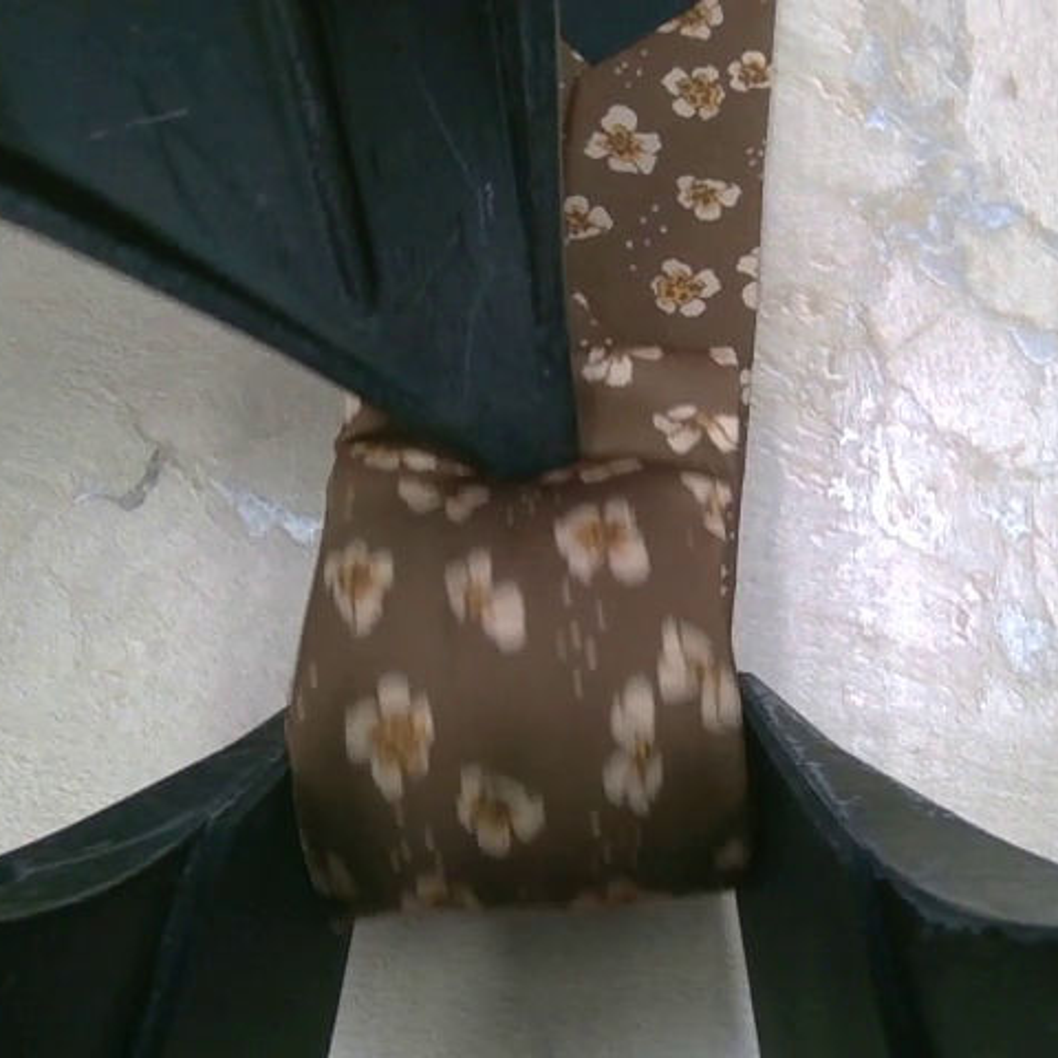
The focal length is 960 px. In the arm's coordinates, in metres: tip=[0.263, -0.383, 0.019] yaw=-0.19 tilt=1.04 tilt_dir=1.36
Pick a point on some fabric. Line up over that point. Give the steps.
Fabric: pixel (516, 715)
Going straight down, the gripper lands at: (549, 689)
Offset right in the image ≈ -0.003 m
Offset up in the image ≈ -0.005 m
Image right, in the arm's axes = (cos(yaw), sin(yaw)) = (cos(-0.19), sin(-0.19)) = (0.982, -0.189)
Image up, in the arm's axes = (-sin(yaw), cos(yaw)) = (0.189, 0.982)
Move = offset right × image right + offset up × image up = -0.003 × (0.982, -0.189) + (-0.005) × (0.189, 0.982) = (-0.004, -0.004) m
Target = tip + move = (0.263, -0.383) + (-0.004, -0.004) = (0.259, -0.387) m
Distance to move = √((-0.004)² + (-0.004)²) = 0.006 m
Already lined up (within 0.02 m)? 0.006 < 0.02, so yes
